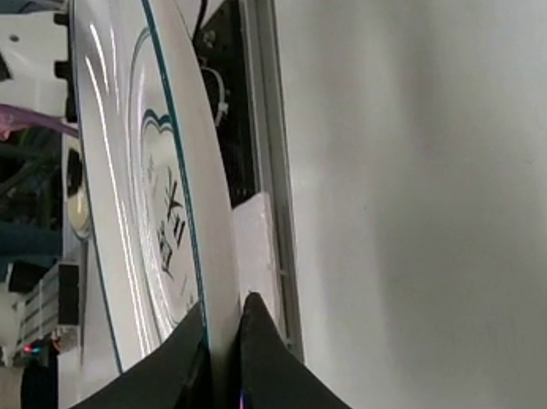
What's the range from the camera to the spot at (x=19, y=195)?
332.3 cm from the camera.
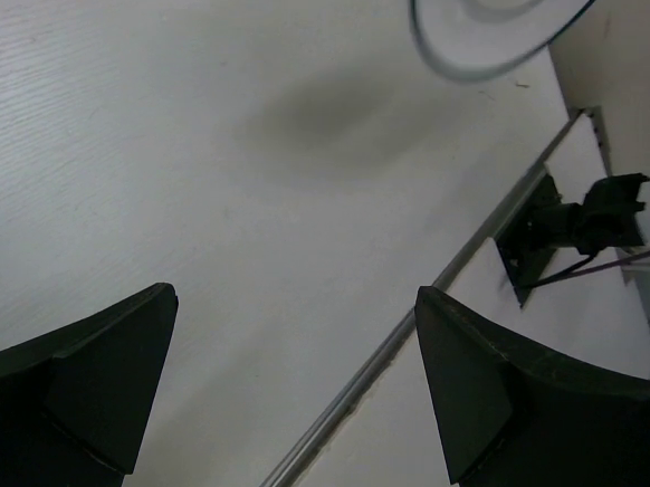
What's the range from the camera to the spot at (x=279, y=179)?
38.2 cm from the camera.
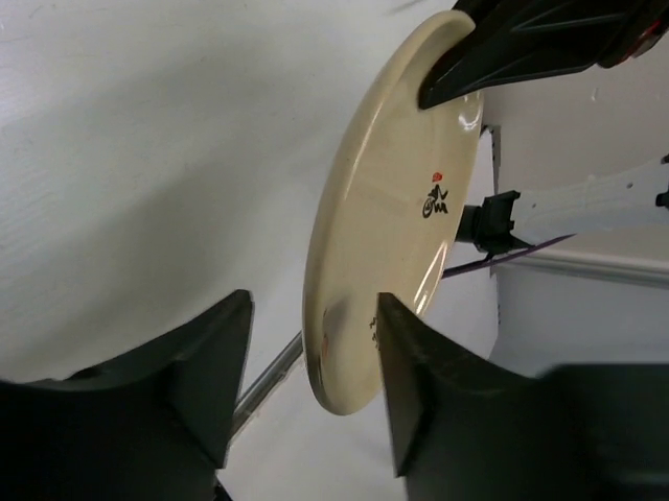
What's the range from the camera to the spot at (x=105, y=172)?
24.9 cm from the camera.
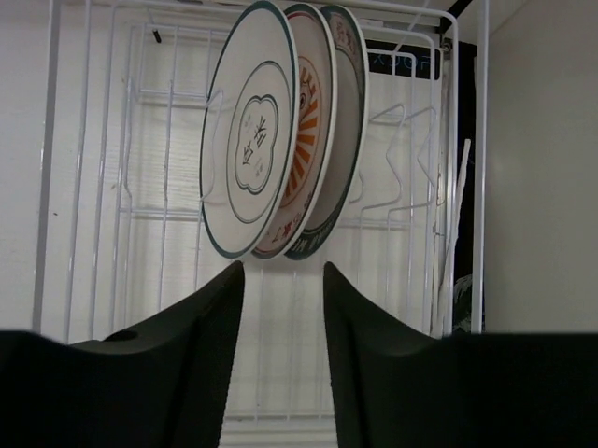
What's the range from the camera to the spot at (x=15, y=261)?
33.6 cm from the camera.
